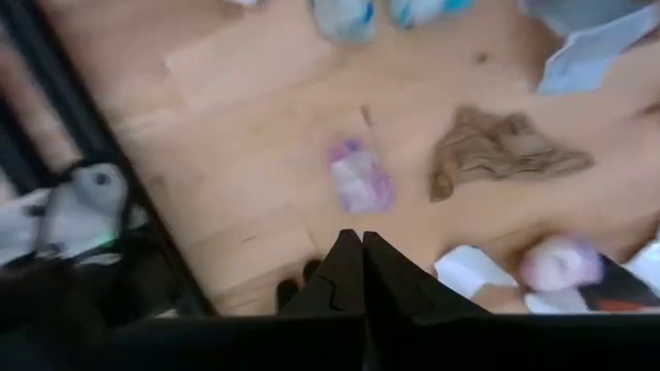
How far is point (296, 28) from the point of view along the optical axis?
0.234 metres

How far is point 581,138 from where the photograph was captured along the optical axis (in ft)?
0.854

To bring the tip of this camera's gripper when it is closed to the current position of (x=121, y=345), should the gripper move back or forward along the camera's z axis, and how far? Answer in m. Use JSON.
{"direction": "back", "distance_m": 0.075}

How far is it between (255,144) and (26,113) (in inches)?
6.47

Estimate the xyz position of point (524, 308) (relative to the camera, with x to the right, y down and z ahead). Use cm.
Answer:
(16.9, 10.5, 29.2)

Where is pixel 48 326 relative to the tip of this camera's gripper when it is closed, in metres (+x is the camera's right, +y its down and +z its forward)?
(-0.118, 0.033, 0.016)

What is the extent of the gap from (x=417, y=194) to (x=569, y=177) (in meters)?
0.125

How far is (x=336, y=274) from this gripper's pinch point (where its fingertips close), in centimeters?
3.8

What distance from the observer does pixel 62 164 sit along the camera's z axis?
0.811ft

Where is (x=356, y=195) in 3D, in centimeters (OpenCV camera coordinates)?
(1.9, 0.5, 26.4)

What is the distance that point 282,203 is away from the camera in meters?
0.264

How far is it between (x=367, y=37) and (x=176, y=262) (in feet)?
0.723

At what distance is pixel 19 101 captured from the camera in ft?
0.776

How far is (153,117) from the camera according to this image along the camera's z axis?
0.804 ft

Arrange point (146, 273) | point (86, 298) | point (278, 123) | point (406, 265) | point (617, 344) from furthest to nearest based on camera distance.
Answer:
point (278, 123), point (146, 273), point (86, 298), point (406, 265), point (617, 344)

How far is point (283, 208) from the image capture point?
0.871 feet

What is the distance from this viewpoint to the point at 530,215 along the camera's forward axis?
0.896 feet

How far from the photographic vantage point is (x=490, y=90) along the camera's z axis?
0.818 ft

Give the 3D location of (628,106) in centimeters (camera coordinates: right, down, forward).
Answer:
(22.9, -6.4, 25.6)

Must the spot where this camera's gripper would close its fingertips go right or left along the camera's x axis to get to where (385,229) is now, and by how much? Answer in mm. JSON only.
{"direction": "right", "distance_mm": 33}

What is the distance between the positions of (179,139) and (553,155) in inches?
11.35

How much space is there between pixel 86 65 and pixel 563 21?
0.328 metres

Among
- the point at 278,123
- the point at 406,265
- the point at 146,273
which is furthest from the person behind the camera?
the point at 278,123

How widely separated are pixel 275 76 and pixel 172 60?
0.073 metres

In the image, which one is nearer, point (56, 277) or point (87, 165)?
point (56, 277)

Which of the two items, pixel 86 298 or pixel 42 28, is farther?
pixel 42 28
